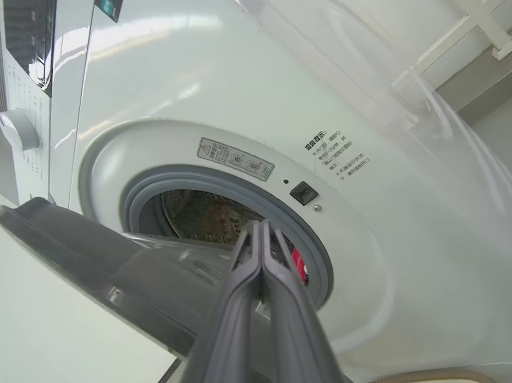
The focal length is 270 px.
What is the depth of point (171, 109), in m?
0.228
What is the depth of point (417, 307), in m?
0.287
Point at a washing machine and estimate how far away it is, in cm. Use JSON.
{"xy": [210, 113], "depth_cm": 21.9}
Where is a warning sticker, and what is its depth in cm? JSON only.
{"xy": [215, 151], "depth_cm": 26.1}
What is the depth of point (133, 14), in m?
0.188
